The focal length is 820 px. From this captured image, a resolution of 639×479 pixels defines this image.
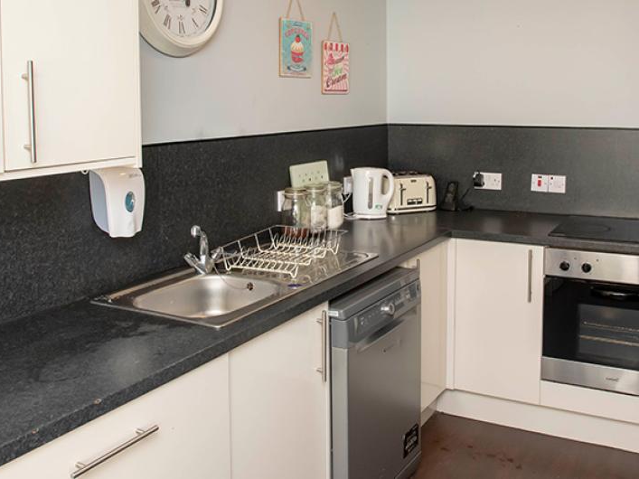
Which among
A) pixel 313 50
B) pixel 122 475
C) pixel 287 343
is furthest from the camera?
pixel 313 50

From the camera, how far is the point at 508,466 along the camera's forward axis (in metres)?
3.11

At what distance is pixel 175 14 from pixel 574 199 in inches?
79.5

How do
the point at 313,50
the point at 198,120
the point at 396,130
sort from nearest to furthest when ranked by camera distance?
the point at 198,120, the point at 313,50, the point at 396,130

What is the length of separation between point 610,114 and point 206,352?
2.43m

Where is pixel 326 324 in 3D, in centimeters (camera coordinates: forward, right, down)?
(238, 2, 25)

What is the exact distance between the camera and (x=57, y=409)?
1.52m

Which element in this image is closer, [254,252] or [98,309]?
[98,309]

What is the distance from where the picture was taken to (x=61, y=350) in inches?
73.6

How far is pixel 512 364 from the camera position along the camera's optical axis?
3.32 m

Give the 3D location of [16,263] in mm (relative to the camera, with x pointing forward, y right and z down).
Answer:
(2101, -763, 61)

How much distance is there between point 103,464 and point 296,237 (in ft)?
5.16

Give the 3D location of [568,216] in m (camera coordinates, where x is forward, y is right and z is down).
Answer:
(3.66, 1.13, -0.10)

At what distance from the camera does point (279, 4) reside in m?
3.15

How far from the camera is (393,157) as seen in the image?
4.12m

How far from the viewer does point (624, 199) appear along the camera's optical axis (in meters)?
3.55

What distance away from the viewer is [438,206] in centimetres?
393

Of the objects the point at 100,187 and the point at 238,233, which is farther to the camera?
the point at 238,233

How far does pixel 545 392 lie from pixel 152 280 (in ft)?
5.54

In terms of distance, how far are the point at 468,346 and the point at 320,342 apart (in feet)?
4.05

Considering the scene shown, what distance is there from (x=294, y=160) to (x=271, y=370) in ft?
4.38

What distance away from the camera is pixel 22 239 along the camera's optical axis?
6.93ft

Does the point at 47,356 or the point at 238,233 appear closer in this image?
the point at 47,356
